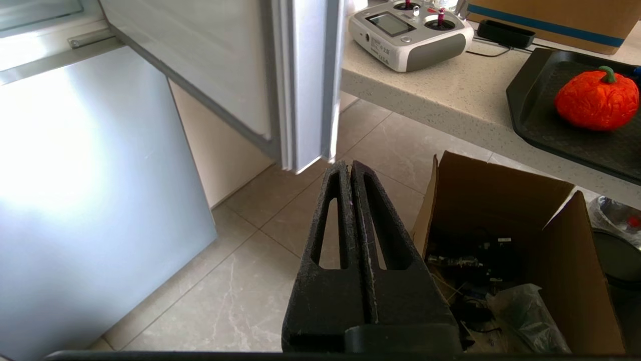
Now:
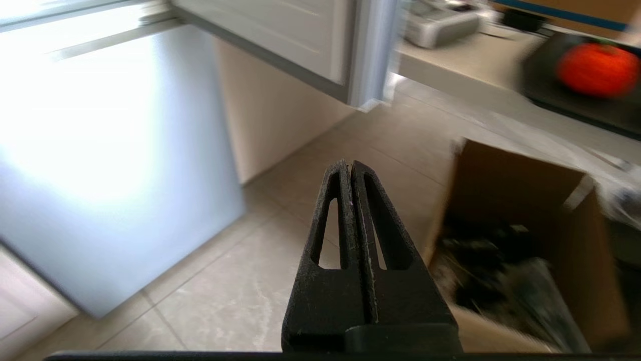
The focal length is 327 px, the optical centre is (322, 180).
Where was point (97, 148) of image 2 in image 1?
[29, 192]
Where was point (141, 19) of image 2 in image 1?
[74, 39]
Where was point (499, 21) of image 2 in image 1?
[476, 34]
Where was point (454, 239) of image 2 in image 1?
[440, 255]
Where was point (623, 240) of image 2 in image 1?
[609, 250]
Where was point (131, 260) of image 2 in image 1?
[86, 307]
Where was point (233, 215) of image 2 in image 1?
[205, 241]
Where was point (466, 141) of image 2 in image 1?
[444, 152]
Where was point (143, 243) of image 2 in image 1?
[100, 287]
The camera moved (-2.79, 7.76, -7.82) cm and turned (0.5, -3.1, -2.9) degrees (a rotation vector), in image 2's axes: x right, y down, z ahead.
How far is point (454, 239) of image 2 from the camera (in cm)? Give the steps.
In image 1: (440, 255)
Lens distortion: small
With the camera's turn undone = (440, 255) rotated by (-0.5, 3.1, 2.9) degrees = (457, 266)
Shift in y = 266 − 239 = 27 px
Pixels from centre = 266 − 180 = 86 px
Depth = (focal length × move down − pixels from centre × move ahead) ÷ shift = (327 × 7.76 − 86 × (-7.82)) ÷ 27 = (2537.52 − (-672.52)) ÷ 27 = 3210.04 ÷ 27 = 118.9 cm
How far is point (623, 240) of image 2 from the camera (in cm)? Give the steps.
In image 1: (609, 250)
Lens distortion: small
With the camera's turn undone = (609, 250) rotated by (-0.5, 3.1, 2.9) degrees = (638, 272)
Shift in y = 272 − 240 = 32 px
Pixels from centre = 272 − 180 = 92 px
Depth = (focal length × move down − pixels from centre × move ahead) ÷ shift = (327 × 7.76 − 92 × (-7.82)) ÷ 32 = (2537.52 − (-719.44)) ÷ 32 = 3256.96 ÷ 32 = 101.8 cm
